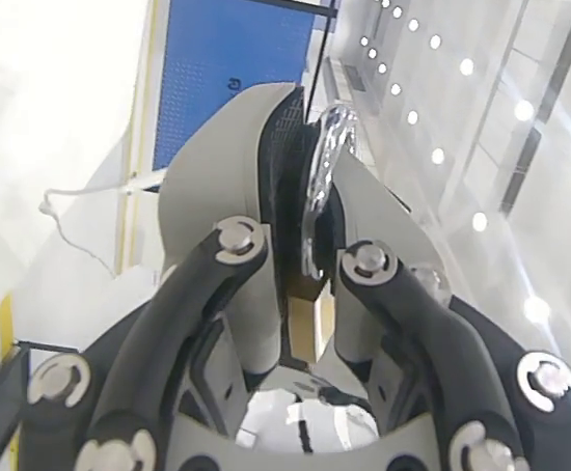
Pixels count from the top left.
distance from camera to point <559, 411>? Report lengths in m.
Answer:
0.08 m
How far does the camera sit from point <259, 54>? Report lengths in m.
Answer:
2.89 m
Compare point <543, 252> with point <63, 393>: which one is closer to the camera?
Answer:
point <63, 393>
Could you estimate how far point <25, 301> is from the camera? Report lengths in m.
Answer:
2.27 m
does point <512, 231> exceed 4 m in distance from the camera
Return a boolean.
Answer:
true
